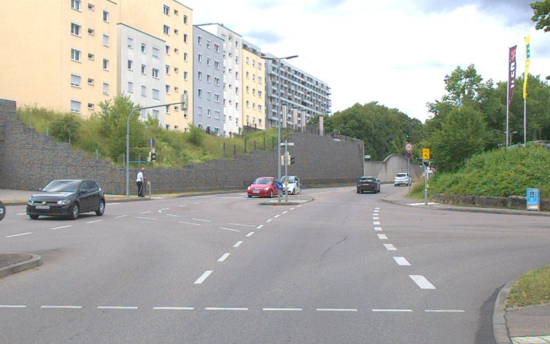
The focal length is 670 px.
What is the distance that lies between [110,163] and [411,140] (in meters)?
21.3

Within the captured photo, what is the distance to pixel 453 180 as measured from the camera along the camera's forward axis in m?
43.0

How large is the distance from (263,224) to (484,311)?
15894 mm

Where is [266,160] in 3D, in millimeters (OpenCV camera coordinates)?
(-844, -1193, 71084)

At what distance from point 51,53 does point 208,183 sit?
25262 millimetres

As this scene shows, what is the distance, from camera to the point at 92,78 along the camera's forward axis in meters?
75.1

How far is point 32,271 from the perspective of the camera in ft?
38.0

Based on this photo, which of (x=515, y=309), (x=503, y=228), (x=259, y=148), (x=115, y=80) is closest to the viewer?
(x=515, y=309)

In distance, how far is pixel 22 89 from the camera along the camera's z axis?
237ft

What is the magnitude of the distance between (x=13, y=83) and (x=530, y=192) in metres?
56.8

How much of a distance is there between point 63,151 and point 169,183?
29.3 feet

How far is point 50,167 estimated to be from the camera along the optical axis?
45991 mm

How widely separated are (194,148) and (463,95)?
24554 millimetres

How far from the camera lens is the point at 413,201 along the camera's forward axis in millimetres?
43488

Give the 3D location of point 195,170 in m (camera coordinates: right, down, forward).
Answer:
(-6.66, -0.09, 56.48)

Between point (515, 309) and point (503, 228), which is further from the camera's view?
point (503, 228)

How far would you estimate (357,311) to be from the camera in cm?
841

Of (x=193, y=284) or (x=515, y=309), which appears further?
(x=193, y=284)

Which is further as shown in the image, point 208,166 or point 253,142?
point 253,142

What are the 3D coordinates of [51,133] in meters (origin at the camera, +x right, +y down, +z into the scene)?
(-16.12, -2.66, 48.61)

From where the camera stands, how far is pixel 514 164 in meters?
40.2

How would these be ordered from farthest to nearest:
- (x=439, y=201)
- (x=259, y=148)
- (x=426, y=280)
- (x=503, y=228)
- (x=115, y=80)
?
(x=115, y=80), (x=259, y=148), (x=439, y=201), (x=503, y=228), (x=426, y=280)

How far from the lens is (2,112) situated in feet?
161
